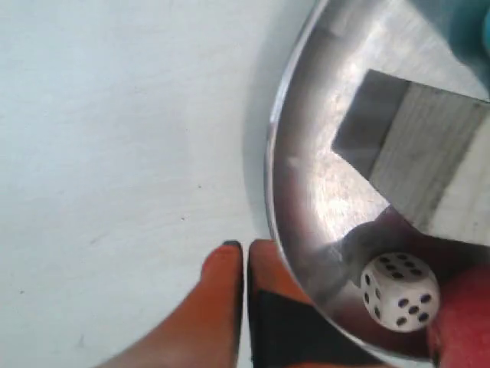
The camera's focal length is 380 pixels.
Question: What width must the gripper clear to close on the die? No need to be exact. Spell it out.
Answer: four centimetres

